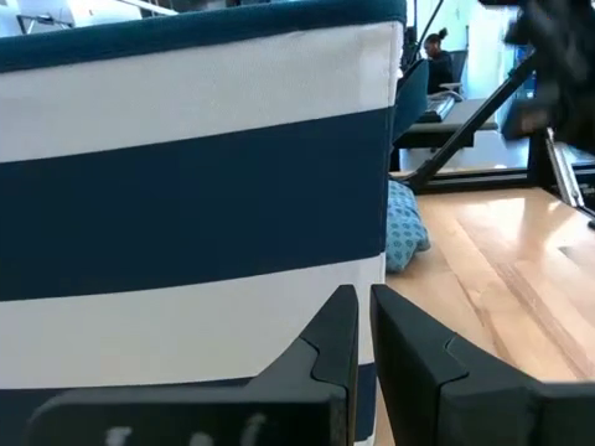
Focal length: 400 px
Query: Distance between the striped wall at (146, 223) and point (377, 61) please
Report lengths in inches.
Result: roughly 4.2in
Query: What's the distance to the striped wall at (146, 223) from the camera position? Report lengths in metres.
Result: Its depth is about 0.162m.
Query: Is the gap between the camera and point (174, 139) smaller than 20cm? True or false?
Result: True
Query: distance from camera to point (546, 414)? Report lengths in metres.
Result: That's 0.034m.
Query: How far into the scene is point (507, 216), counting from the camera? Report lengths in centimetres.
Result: That's 60.8cm.
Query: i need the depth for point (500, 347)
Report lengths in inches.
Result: Roughly 13.3in.
